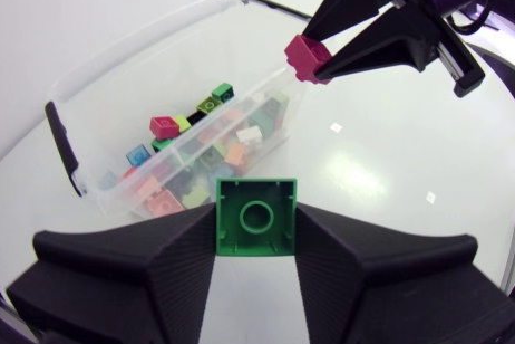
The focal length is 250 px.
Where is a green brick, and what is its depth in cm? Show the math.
Position in the image: (254, 200)
Edge pixels: (256, 179), (256, 255)
Size in pixels = 255 - 179 = 76 px
Actual size ≈ 3.0 cm
Distance = focal length × actual size / size in pixels = 250 × 3.0 / 76 = 9.9 cm
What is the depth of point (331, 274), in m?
0.053
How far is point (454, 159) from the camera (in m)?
0.356
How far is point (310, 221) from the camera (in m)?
0.076
